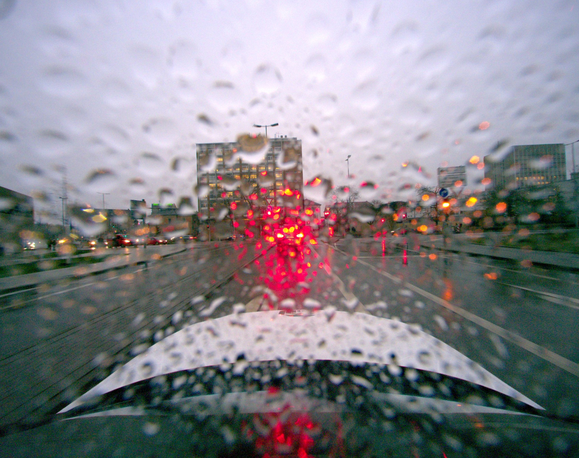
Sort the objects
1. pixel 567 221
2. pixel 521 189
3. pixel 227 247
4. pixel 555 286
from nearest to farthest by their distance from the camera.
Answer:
pixel 555 286 < pixel 521 189 < pixel 227 247 < pixel 567 221

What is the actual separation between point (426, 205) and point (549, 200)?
8260cm

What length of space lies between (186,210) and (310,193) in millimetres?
23295

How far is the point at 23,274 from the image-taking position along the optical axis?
10371mm

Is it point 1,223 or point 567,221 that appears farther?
point 567,221

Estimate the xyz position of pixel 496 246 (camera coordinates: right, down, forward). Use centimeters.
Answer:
(1214, 108, 1300)

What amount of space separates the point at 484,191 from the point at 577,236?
517 centimetres

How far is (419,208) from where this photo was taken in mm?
15245

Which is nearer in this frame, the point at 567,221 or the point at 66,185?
the point at 66,185

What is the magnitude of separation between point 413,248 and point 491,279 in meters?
4.50

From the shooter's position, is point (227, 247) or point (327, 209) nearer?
point (327, 209)

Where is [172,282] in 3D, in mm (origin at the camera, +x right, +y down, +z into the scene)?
(-3460, 1537, 6176)

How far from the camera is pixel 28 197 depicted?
29485 mm

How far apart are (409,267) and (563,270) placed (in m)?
4.71

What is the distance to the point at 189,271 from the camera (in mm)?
7813

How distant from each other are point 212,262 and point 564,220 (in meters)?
81.4

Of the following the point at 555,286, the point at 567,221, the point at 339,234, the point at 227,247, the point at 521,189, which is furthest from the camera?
the point at 567,221

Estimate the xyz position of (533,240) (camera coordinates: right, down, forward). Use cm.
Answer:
(1408, 72, 1273)

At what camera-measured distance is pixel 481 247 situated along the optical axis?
13.5 m

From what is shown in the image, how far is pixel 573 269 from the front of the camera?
7.05 meters

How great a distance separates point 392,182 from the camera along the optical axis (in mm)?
15651

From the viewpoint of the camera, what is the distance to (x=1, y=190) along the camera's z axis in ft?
78.7

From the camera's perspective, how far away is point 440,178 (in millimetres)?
14257
